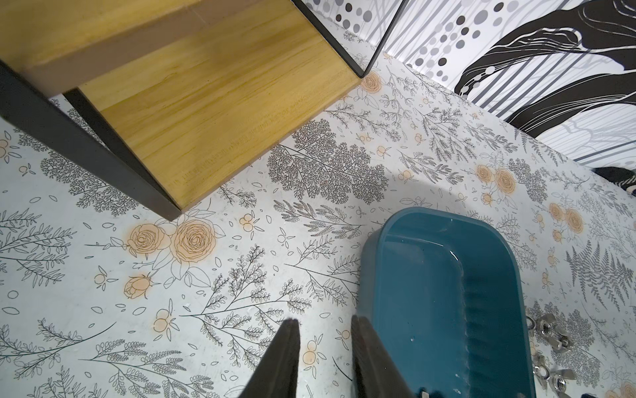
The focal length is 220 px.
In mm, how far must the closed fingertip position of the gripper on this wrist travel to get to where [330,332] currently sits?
155

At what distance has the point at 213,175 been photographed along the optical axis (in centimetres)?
22.9

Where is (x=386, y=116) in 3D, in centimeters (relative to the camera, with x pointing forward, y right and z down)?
(32.0, 9.4, -11.2)

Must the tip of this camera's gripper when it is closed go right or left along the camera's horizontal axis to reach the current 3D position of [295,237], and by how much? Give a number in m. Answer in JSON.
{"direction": "left", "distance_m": 0.028}

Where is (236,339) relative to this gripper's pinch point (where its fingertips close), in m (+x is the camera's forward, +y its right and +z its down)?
(0.113, -0.079, 0.070)

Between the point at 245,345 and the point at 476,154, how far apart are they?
39.3 cm

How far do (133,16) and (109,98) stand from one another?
0.207 metres

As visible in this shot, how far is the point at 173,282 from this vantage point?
0.676 ft

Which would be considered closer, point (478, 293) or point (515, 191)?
point (478, 293)

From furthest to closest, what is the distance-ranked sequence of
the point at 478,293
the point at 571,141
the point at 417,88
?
the point at 571,141, the point at 417,88, the point at 478,293

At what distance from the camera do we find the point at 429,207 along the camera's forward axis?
0.301m

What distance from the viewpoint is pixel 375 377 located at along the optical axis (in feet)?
0.199

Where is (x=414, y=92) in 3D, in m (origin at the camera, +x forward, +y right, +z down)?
(0.347, 0.144, -0.157)

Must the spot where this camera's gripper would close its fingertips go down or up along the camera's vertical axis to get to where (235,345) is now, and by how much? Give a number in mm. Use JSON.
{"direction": "down", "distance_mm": 75}

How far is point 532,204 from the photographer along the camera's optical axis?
35.3 cm

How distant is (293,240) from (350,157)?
12.4cm

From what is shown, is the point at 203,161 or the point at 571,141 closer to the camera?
the point at 203,161

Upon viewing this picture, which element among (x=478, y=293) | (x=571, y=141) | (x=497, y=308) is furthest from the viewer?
(x=571, y=141)

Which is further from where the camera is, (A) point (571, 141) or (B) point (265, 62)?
(A) point (571, 141)

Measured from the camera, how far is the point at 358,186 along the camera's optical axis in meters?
0.281

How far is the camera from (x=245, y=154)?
243mm

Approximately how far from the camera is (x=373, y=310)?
0.598 feet

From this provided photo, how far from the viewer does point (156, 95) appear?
9.20 inches

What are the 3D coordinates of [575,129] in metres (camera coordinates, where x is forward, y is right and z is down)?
(0.383, 0.436, -0.114)

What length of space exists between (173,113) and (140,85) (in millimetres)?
43

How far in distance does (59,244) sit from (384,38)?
1.214 ft

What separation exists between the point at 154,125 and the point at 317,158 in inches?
6.84
